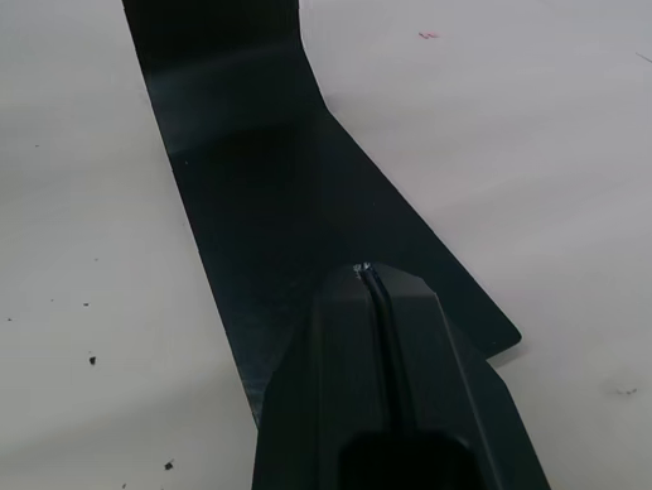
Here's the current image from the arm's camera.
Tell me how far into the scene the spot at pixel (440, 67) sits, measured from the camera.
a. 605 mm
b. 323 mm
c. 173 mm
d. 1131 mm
c
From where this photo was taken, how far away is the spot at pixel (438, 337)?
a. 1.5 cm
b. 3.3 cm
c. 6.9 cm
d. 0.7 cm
c
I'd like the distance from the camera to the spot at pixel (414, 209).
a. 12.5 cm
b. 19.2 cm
a
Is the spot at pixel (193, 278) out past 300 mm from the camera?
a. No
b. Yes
a
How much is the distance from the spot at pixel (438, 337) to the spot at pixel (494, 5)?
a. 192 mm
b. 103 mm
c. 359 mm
a
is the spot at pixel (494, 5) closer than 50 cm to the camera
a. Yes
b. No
a
